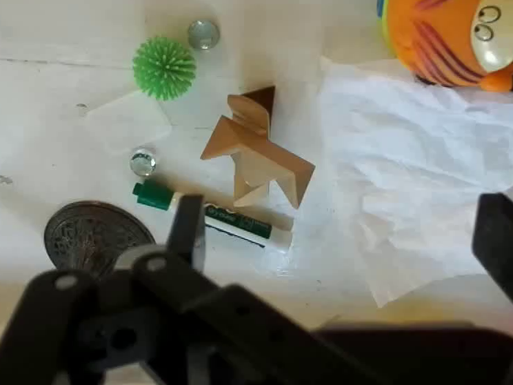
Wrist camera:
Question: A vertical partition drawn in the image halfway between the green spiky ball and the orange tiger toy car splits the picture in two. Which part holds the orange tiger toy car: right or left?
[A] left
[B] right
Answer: [B]

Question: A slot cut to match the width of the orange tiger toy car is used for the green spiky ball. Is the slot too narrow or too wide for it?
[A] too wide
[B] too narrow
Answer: [A]

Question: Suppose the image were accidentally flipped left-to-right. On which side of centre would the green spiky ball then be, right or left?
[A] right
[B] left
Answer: [A]

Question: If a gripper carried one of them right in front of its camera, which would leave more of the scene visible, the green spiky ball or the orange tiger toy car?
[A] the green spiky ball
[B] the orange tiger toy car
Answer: [A]

